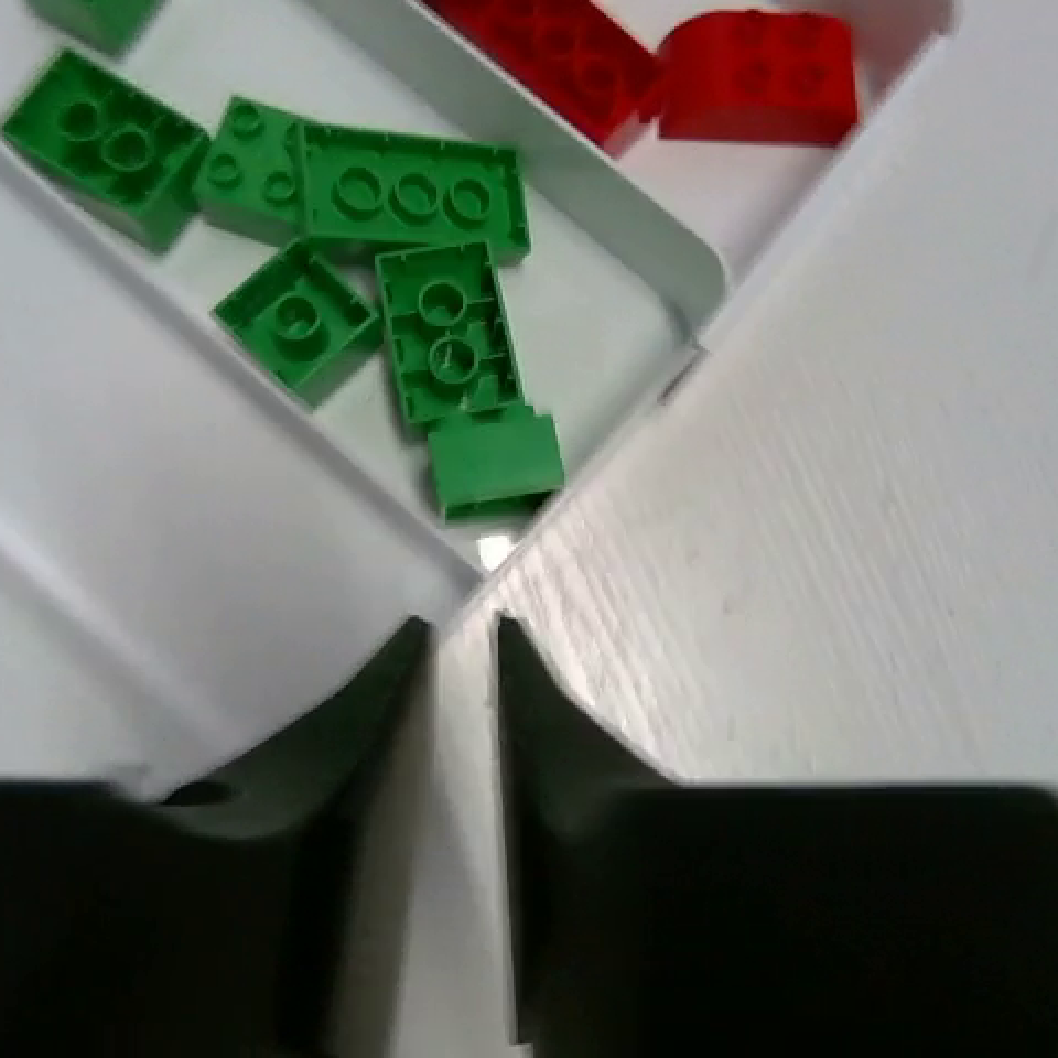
Sorting detections by x ascending, would the green lego at 128,155 come before or after an object sitting exactly at the image centre?

before

Cutting the print down the middle and keeping only the right piece, would you still have most of the white ridged plastic tray at 177,552?

no

Which side of the image centre is crowded by the green lego at 128,155, left or right?

left

